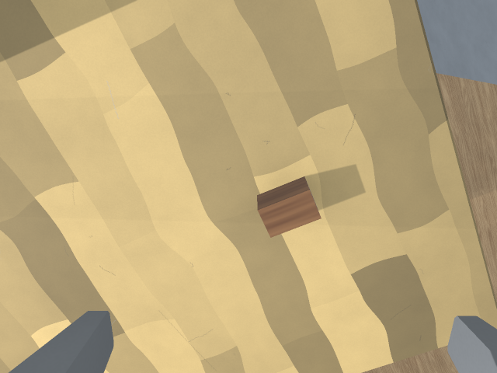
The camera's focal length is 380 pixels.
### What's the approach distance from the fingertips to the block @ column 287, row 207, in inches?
4.2 in.

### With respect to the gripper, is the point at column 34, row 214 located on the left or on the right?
Left.

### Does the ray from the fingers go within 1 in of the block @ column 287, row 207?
Yep.

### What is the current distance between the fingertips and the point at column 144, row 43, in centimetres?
17.0 cm.

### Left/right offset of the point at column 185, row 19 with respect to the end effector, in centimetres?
Left by 4.6 cm.

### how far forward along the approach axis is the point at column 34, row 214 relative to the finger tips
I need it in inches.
5.1 in.

